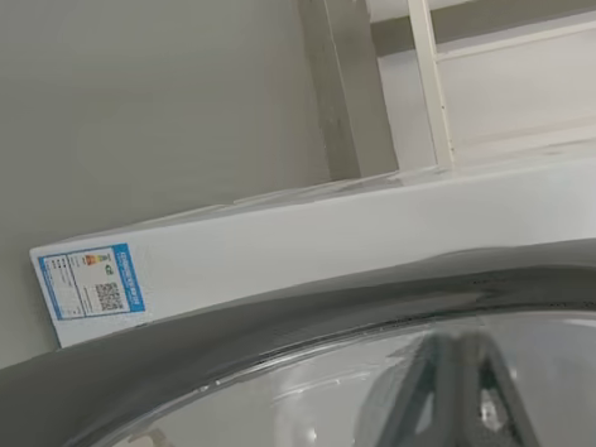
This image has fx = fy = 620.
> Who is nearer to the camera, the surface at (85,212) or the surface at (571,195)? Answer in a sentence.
The surface at (571,195) is the nearer one.
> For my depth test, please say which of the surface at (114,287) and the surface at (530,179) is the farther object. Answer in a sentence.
The surface at (114,287) lies farther out.
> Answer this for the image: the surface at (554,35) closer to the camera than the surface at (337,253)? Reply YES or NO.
NO
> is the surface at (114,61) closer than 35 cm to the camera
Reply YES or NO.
NO
